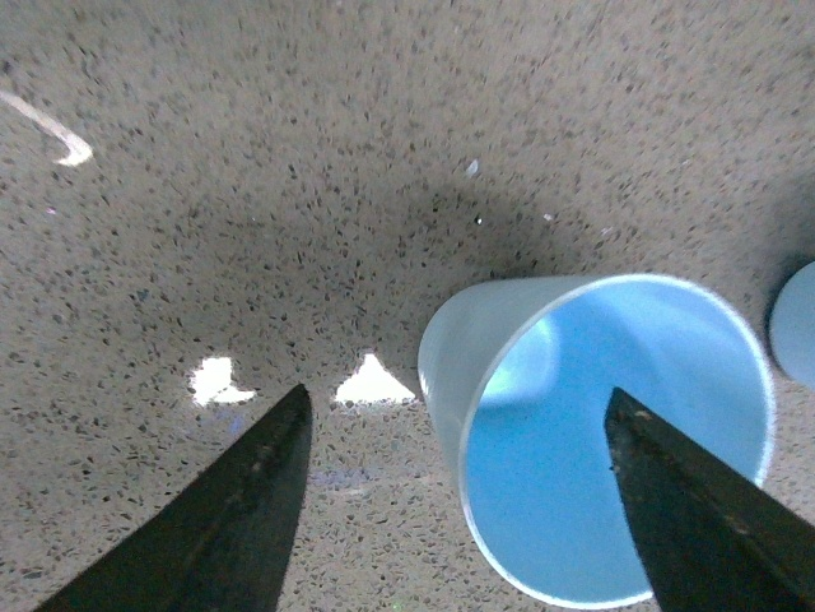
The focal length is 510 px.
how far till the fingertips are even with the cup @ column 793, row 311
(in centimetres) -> 9.6
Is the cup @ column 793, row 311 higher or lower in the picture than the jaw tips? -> higher
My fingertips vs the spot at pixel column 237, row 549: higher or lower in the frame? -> higher
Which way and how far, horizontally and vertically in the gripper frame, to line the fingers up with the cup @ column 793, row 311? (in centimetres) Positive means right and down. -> +14.5, +3.3
